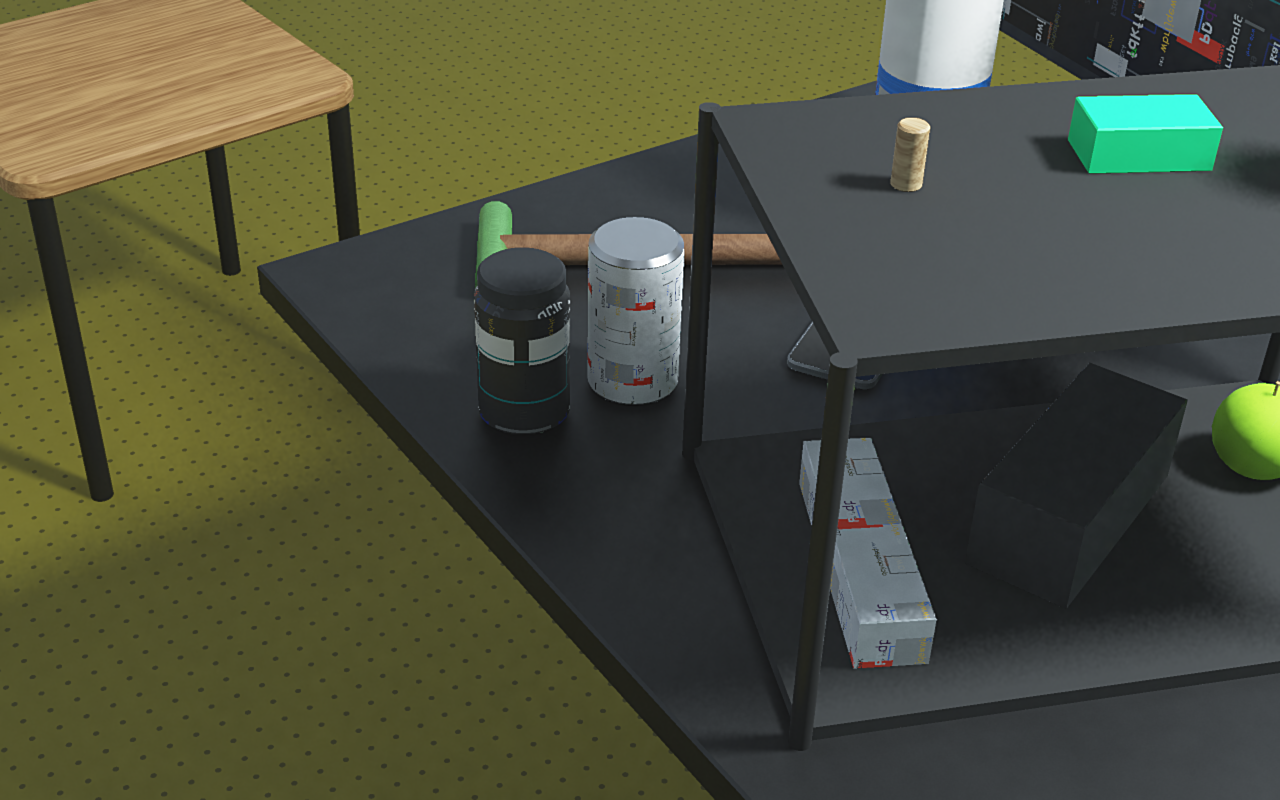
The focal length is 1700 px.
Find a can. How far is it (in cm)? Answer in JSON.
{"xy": [634, 310], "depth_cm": 116.6}
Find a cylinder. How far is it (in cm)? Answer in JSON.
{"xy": [910, 154], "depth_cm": 92.6}
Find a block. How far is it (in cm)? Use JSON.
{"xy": [1144, 134], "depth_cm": 95.0}
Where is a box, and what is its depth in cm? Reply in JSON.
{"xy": [873, 565], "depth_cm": 101.6}
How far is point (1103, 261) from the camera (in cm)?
88.7
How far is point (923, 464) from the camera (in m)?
1.16
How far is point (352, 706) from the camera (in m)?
1.86
